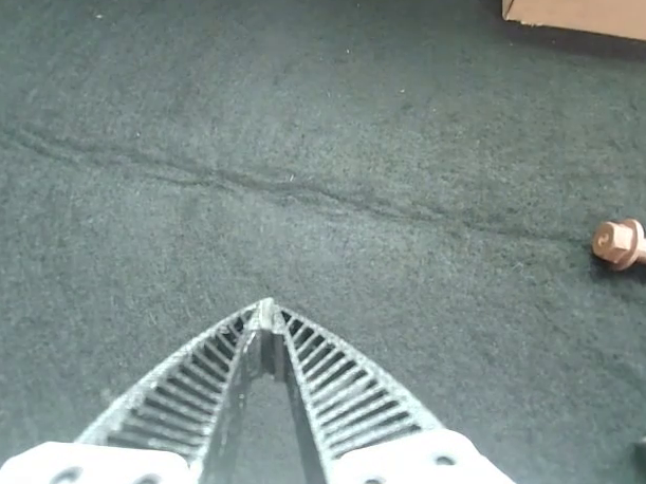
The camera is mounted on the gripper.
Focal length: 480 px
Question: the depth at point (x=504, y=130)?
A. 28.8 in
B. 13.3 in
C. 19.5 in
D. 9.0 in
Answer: D

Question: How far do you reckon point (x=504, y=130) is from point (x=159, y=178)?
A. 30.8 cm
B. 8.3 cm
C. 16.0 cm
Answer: C

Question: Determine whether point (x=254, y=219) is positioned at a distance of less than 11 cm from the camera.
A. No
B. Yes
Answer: A

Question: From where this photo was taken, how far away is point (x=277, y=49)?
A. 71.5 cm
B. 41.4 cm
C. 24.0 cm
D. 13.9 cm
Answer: C

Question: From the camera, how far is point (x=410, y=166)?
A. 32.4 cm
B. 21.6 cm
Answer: B

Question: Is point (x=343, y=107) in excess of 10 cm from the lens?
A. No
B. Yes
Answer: B

